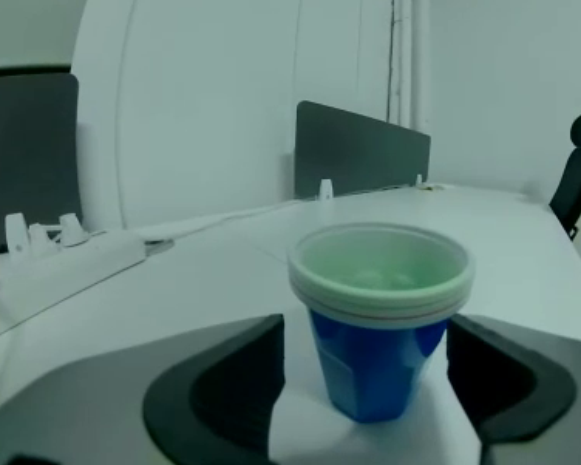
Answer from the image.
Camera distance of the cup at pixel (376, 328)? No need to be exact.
Approximately 0.06 m.
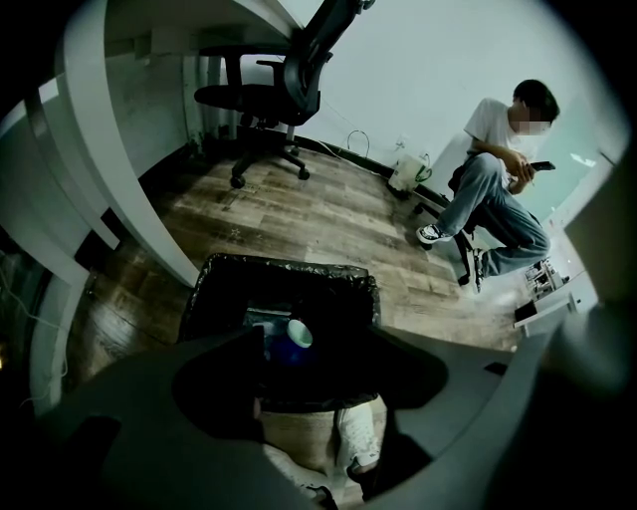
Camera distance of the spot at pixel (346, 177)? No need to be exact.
Approximately 1.05 m.
